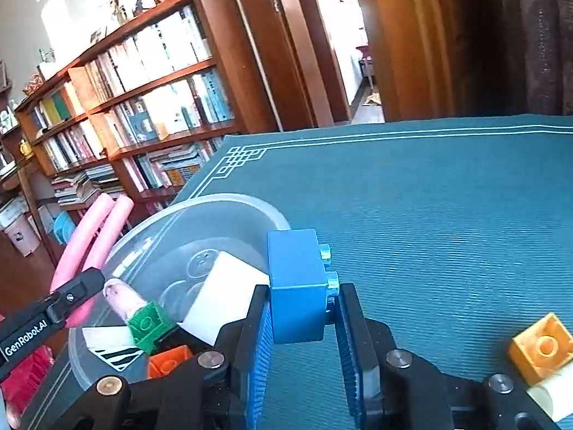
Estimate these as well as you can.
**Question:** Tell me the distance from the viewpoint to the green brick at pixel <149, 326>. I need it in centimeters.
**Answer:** Looks like 23.4 centimeters.

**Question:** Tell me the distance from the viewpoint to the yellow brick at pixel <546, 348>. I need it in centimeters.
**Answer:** Looks like 13.7 centimeters.

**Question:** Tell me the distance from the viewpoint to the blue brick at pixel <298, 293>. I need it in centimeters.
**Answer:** Looks like 10.7 centimeters.

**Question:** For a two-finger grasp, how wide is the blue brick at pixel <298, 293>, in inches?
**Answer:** 0.7 inches, roughly.

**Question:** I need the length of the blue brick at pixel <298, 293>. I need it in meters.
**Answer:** Estimated 0.042 meters.

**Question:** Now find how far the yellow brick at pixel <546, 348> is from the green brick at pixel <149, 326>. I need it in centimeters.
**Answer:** About 27.0 centimeters.

